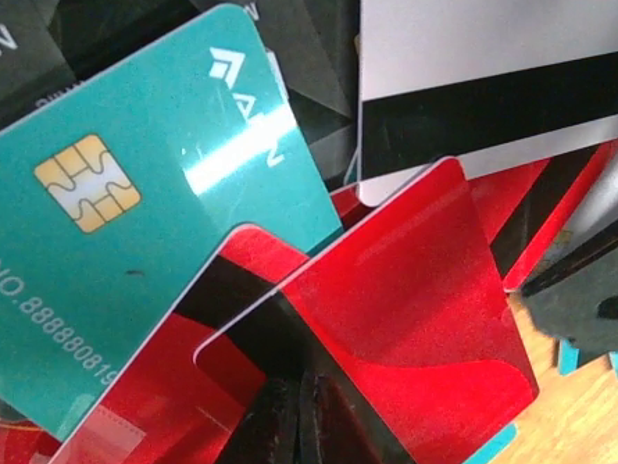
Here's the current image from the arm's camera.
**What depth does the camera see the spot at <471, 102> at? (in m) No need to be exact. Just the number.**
0.09

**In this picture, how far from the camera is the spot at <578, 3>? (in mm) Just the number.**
88

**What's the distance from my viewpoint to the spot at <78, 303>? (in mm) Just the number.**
72

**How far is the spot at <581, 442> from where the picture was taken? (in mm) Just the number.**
192

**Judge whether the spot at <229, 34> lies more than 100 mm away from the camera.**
no

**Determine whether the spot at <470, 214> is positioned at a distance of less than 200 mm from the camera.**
yes

